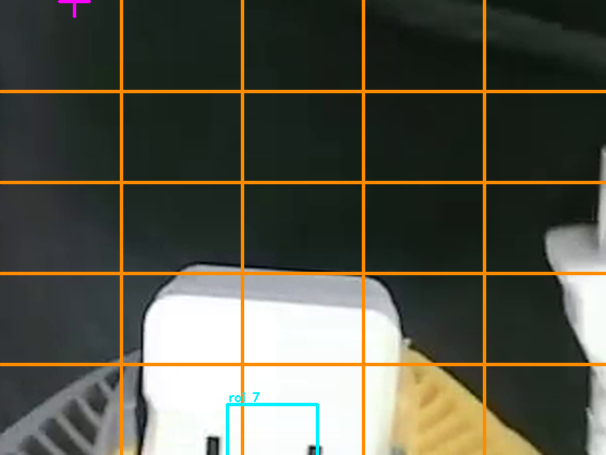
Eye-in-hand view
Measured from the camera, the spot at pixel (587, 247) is 13 centimeters away.
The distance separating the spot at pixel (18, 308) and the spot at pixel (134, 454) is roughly 4 centimeters.
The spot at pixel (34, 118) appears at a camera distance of 12 centimeters.
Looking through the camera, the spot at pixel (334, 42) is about 12 centimeters away.
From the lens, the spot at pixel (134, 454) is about 11 centimeters away.
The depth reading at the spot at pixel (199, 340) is 11 centimeters.
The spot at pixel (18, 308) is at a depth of 13 centimeters.
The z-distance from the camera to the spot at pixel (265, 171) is 13 centimeters.
